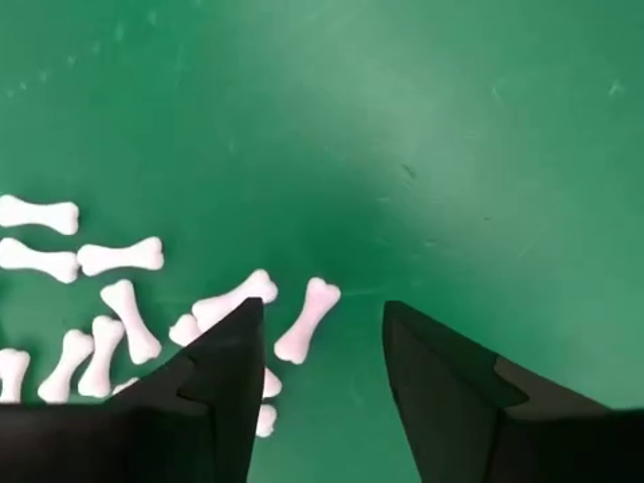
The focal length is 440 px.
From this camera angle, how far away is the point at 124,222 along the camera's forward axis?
0.403ft

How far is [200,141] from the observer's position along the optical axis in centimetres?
11.9

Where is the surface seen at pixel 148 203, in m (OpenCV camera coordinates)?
(-0.050, -0.011, 0.122)

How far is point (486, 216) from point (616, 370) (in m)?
0.053

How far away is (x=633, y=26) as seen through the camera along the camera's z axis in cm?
11.1

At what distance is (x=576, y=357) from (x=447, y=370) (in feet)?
0.218

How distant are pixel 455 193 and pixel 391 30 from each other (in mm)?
46

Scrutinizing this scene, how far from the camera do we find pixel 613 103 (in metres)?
0.113

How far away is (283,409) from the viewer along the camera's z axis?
126 millimetres

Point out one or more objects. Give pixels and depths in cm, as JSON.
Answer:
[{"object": "white bone", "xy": [307, 319], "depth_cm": 12.2}]

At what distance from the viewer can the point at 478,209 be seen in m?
0.117

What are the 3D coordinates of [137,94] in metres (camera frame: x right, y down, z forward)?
(-0.052, -0.042, 0.119)

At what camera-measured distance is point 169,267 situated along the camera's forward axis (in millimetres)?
123

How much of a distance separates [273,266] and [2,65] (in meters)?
0.100

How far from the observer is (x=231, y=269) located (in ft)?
0.402
